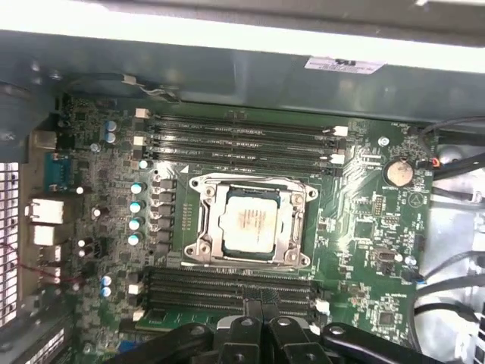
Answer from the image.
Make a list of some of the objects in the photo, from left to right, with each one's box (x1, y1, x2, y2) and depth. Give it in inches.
- green motherboard: [45, 97, 433, 362], 9.7 in
- black memory slot: [156, 115, 333, 136], 9.4 in
- metal CPU socket: [184, 173, 318, 269], 9.4 in
- black cable: [406, 274, 485, 353], 7.5 in
- black cable: [414, 302, 479, 323], 10.2 in
- black cable: [418, 116, 485, 158], 8.8 in
- black cable: [423, 251, 485, 281], 10.4 in
- black cable: [432, 187, 474, 202], 10.2 in
- black cable: [433, 161, 485, 180], 9.9 in
- black cable: [439, 152, 485, 171], 9.8 in

